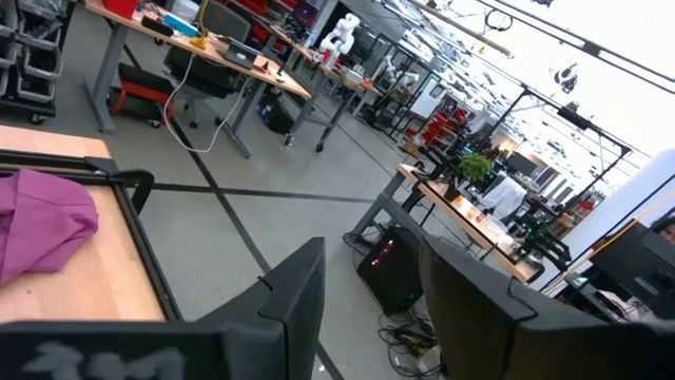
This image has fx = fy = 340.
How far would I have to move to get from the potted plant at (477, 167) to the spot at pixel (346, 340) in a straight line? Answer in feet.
around 5.3 feet
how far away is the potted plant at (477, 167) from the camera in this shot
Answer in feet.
around 8.7 feet
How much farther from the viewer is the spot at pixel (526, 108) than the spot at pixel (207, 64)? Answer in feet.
around 4.5 feet
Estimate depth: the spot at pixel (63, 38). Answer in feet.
around 6.1 feet
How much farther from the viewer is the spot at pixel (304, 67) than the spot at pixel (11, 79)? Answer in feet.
around 8.1 feet
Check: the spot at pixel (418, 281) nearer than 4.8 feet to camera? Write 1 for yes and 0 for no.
0
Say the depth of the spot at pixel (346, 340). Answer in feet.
around 6.7 feet
